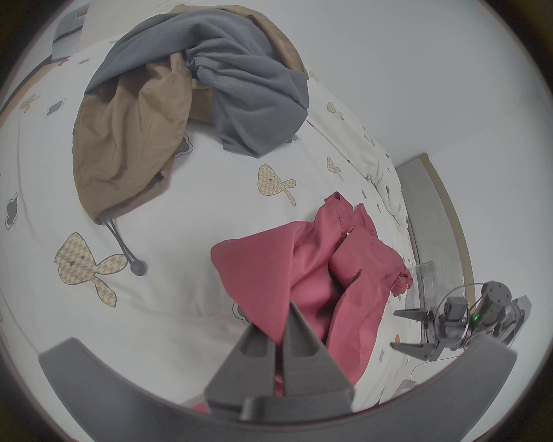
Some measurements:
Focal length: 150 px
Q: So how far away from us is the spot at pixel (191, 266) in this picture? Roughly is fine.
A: Approx. 5 inches.
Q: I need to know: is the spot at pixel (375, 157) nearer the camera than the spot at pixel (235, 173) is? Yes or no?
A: No.
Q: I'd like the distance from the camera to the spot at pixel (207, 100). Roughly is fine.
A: Approx. 5 inches.
